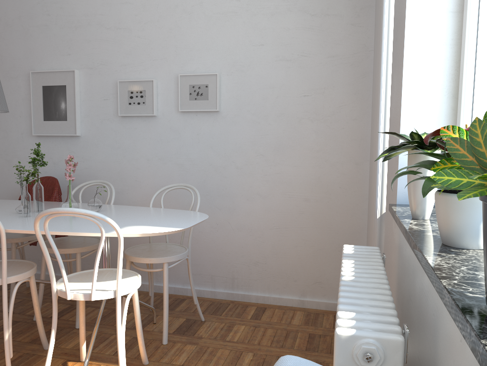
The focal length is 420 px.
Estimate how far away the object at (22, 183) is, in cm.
248.7
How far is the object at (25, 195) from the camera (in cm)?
236.1
